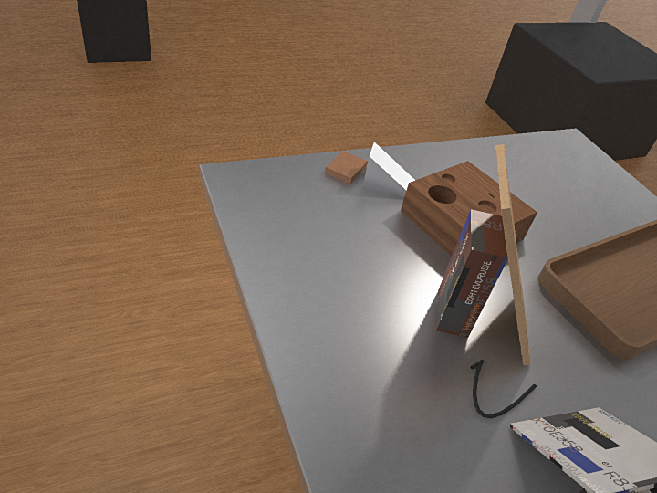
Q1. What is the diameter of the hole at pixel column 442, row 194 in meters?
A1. 0.043 meters

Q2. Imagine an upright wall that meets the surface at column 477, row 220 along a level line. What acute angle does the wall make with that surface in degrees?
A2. 90 deg

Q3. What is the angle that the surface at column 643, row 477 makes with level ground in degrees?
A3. 34 deg

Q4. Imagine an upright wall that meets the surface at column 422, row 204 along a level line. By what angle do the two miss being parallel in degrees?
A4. 0 deg

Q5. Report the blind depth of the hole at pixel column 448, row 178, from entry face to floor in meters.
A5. 0.006 meters

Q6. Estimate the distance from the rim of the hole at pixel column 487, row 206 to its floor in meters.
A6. 0.006 meters

